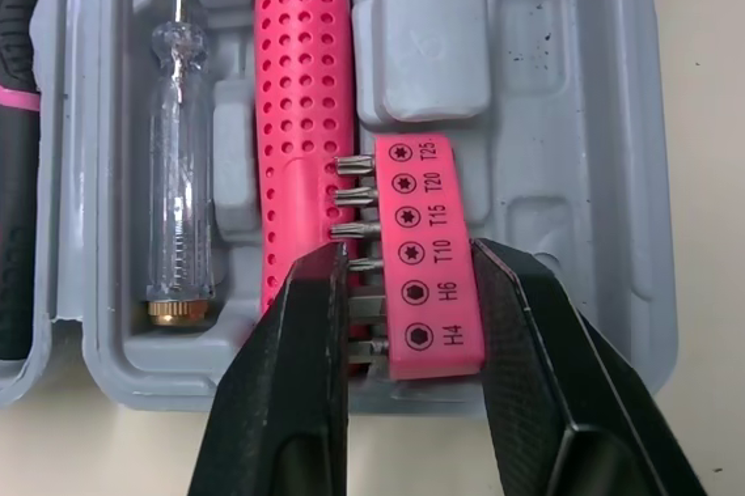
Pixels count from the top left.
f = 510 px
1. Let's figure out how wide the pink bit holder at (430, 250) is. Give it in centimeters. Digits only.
1.7
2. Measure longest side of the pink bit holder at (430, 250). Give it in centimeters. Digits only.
4.9
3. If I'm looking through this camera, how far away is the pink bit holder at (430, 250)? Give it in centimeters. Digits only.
9.7
